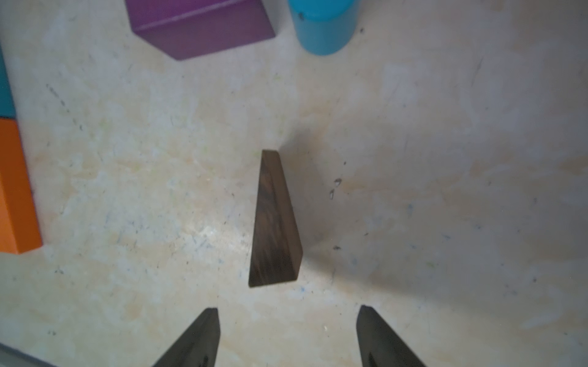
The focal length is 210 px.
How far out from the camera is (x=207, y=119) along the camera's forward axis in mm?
120

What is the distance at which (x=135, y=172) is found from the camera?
0.135m

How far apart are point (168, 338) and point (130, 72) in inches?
6.85

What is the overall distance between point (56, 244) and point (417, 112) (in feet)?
0.859

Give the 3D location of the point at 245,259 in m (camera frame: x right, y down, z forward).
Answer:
(-0.029, 0.039, 0.133)

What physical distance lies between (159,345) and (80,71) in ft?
0.612

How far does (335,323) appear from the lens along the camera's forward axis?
12.9 cm

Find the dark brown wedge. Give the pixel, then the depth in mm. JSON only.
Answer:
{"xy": [273, 222], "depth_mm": 95}

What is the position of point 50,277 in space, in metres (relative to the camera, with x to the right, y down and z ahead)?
(-0.197, 0.062, 0.168)

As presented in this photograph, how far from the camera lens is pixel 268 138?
0.379 feet

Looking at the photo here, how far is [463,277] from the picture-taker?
0.111 metres

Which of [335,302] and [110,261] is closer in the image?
[335,302]

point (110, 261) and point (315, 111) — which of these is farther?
point (110, 261)

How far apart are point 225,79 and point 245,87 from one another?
0.013 meters

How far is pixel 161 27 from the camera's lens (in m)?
0.089

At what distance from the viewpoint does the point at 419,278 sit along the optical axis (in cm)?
11.5

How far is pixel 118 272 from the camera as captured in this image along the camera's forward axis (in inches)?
6.06
